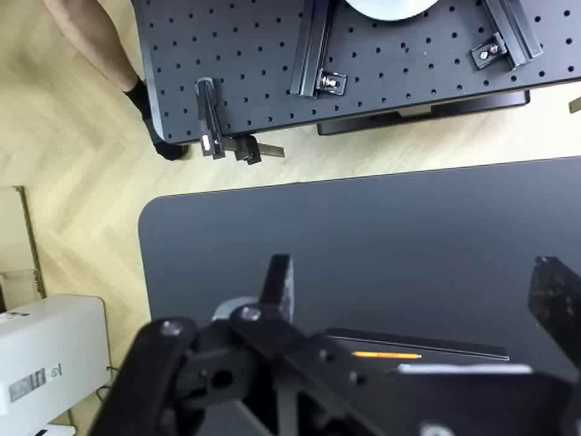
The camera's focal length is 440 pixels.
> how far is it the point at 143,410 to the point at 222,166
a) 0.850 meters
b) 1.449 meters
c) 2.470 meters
b
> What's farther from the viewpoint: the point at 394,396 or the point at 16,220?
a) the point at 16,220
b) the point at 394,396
a
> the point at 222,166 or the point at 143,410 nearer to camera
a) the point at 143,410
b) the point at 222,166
a
